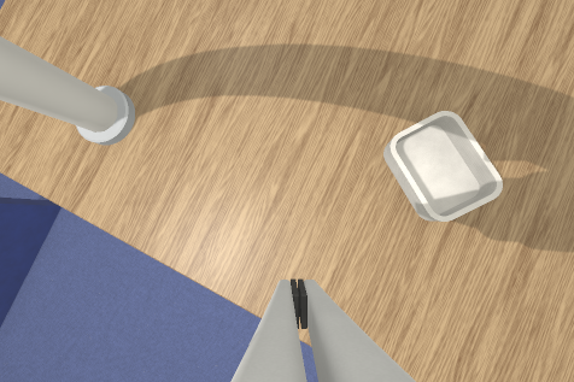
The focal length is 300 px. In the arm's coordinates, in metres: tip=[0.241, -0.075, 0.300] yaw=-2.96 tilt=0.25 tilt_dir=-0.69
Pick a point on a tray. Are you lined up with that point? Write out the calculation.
Tray: pixel (441, 168)
Going straight down, the gripper lands at: (314, 242)
Gap right in the image ≈ 0.165 m
Gap up in the image ≈ 0.094 m
Image right, in the arm's axes = (cos(yaw), sin(yaw)) = (cos(-2.96), sin(-2.96)) = (-0.984, -0.181)
Image up, in the arm's axes = (-sin(yaw), cos(yaw)) = (0.181, -0.984)
Move = gap right × image right + gap up × image up = 0.165 × (-0.984, -0.181) + 0.094 × (0.181, -0.984) = (-0.145, -0.122) m
Goal = tip + move = (0.241, -0.075) + (-0.145, -0.122) = (0.096, -0.197) m
Distance to move = √((-0.145)² + (-0.122)²) = 0.189 m
Lined up (within 0.02 m)? 0.189 ≥ 0.02, so no
